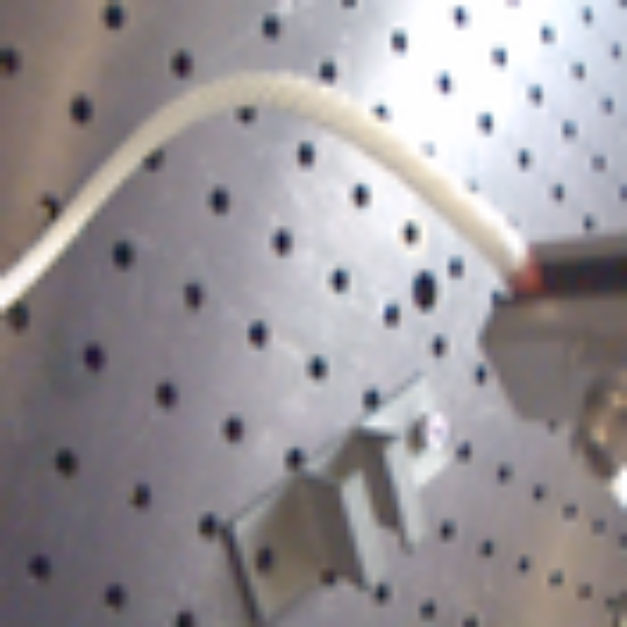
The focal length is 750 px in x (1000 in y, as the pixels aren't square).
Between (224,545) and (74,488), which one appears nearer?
(74,488)

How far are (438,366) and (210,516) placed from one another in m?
0.10

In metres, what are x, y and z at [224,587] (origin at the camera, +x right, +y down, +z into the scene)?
(-0.029, 0.065, 0.231)

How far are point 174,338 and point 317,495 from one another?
0.193ft

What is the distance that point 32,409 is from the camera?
0.655ft

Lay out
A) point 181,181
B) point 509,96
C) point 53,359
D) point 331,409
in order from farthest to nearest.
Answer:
point 509,96 → point 331,409 → point 181,181 → point 53,359

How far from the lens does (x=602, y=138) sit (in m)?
0.33

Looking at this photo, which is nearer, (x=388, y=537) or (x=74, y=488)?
(x=74, y=488)

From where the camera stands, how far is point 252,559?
0.23m

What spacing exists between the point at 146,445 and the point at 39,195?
6.3 centimetres

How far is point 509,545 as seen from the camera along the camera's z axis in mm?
300

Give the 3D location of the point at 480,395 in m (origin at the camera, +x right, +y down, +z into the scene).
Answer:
(0.066, 0.024, 0.290)

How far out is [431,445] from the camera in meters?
0.27

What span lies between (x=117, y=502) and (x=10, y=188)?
0.07m

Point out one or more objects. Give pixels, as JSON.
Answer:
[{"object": "cable", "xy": [224, 96]}]

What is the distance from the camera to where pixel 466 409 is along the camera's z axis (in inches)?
11.25

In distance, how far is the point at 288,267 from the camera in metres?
0.24

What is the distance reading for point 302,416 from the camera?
24.7 cm
